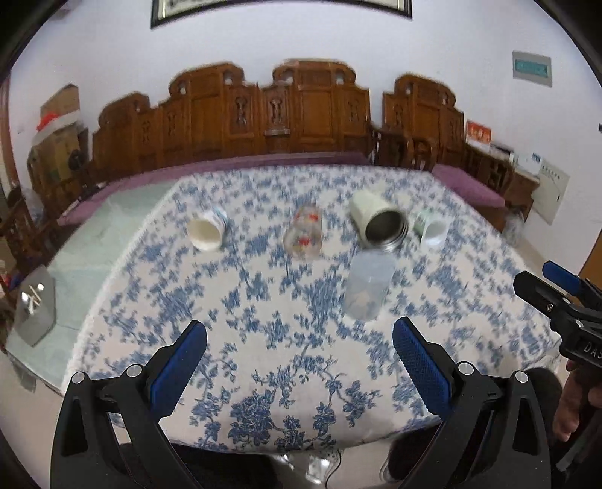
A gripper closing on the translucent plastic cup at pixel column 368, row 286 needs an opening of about 2.1 inches.
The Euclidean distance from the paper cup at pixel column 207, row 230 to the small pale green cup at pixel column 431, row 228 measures 17.4 inches.
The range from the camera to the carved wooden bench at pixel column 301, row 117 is 49.3 inches.
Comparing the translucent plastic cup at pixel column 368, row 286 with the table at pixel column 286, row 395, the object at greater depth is the translucent plastic cup.
